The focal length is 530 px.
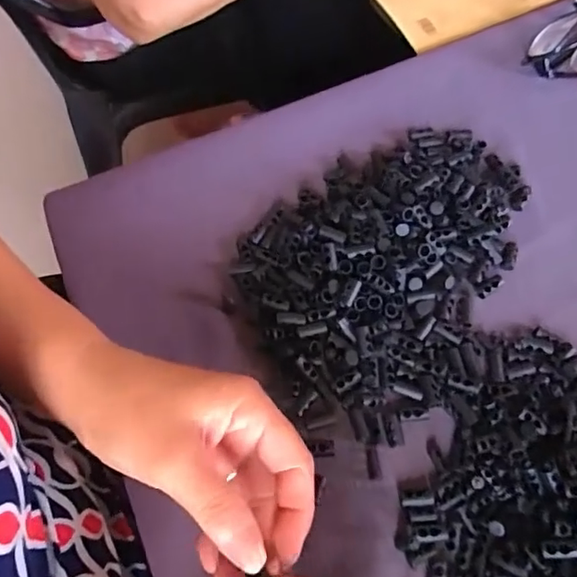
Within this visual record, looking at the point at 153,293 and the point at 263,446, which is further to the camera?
the point at 153,293

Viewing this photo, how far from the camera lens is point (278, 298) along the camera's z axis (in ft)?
1.128

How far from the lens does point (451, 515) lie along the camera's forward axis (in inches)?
11.93

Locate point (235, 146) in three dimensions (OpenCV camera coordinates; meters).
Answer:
(-0.041, -0.110, 0.405)

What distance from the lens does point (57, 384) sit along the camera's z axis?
0.827ft

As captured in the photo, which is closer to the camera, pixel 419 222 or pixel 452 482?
pixel 452 482

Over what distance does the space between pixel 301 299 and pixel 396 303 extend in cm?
6.0

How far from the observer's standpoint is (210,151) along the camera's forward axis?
0.403 meters

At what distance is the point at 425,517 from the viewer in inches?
11.91

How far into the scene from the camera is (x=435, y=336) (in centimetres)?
34.5

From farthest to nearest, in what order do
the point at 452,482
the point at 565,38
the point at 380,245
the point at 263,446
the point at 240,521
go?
the point at 565,38 > the point at 380,245 > the point at 452,482 > the point at 263,446 > the point at 240,521

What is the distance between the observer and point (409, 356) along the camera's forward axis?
1.108 ft

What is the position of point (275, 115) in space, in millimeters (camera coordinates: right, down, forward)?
(-11, -136, 412)

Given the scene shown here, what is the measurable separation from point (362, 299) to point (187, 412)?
14.6 centimetres

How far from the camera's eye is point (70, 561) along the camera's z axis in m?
0.268

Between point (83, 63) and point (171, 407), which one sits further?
point (83, 63)

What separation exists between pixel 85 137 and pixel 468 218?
0.619m

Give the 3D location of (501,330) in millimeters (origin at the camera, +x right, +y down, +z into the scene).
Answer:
(137, 26, 351)

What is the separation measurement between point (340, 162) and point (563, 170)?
0.163 m

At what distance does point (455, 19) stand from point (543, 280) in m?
0.266

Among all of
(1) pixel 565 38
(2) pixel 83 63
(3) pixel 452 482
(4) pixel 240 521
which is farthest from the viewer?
(2) pixel 83 63

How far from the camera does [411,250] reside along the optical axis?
0.349 meters

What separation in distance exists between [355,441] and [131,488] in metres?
0.140
